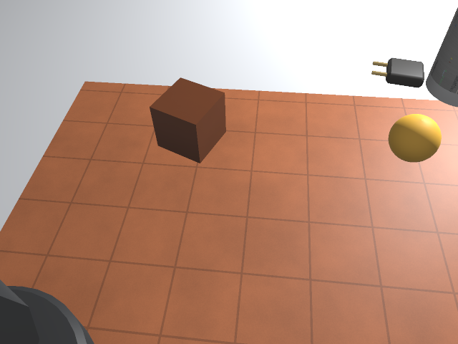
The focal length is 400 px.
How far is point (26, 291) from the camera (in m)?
0.252
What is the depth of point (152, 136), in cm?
39.2
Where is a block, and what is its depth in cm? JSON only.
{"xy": [189, 119], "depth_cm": 33.5}
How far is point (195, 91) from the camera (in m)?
0.360
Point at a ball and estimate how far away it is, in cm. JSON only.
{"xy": [414, 137], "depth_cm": 33.4}
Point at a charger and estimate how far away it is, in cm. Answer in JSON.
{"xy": [402, 72], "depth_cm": 43.2}
